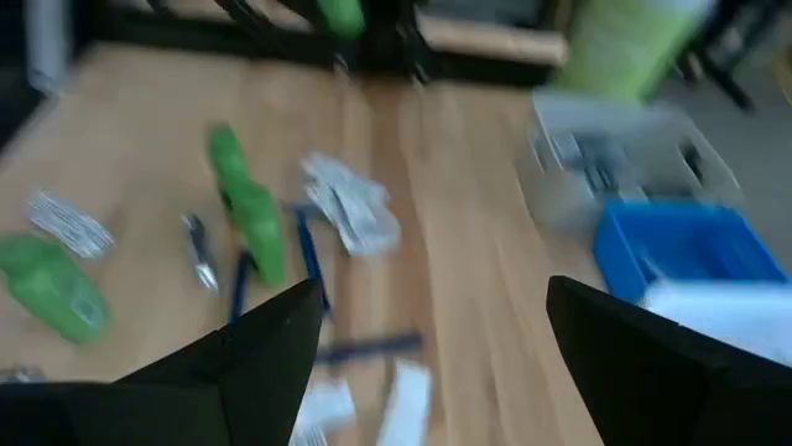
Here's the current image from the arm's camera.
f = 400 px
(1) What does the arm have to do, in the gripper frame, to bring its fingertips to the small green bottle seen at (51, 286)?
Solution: In the gripper's frame, the offset from the fingertips to the small green bottle seen at (51, 286) is 22.3 cm left, 6.5 cm down and 11.4 cm forward.
